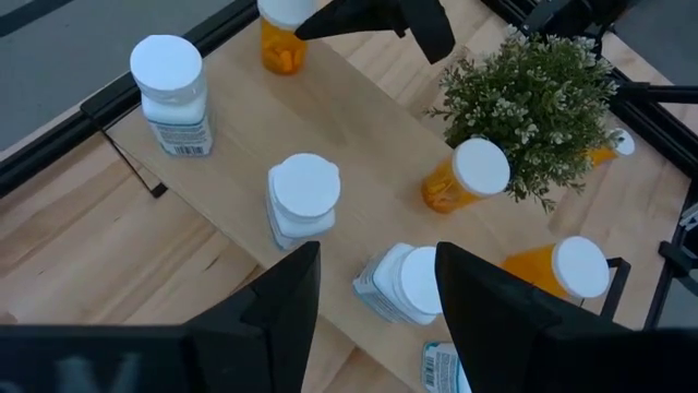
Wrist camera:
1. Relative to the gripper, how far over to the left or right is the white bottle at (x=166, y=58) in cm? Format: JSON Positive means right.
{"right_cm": -12.0}
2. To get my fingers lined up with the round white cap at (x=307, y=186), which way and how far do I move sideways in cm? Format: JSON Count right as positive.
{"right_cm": -3.6}
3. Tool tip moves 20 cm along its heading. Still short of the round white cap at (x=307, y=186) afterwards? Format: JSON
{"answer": false}
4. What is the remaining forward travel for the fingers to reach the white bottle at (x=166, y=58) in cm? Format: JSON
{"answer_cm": 12.6}
